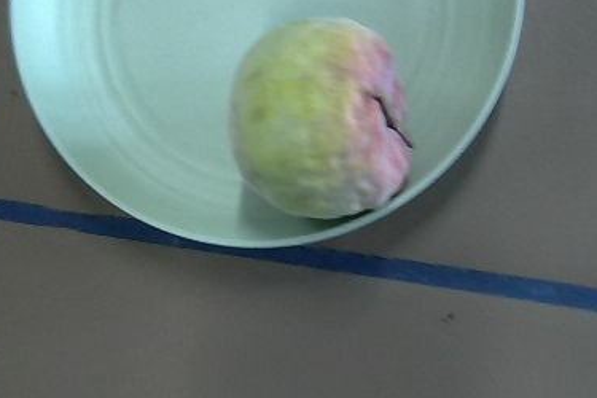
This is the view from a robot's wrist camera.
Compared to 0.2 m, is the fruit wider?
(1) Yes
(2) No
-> 2
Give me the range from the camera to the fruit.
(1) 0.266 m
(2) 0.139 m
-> 1
